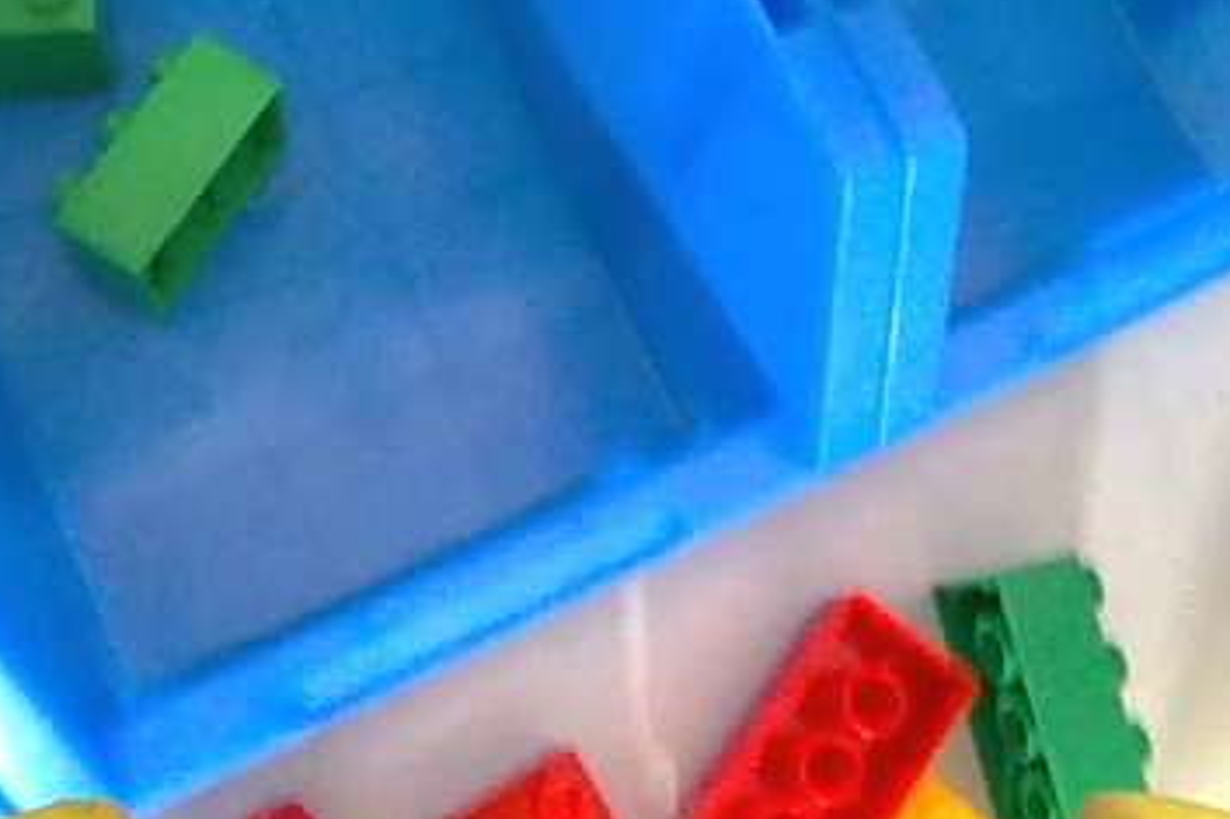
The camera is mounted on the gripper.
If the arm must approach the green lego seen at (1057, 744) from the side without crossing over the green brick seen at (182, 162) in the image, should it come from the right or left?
Right
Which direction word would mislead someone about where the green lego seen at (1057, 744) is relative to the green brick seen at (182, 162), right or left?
Left
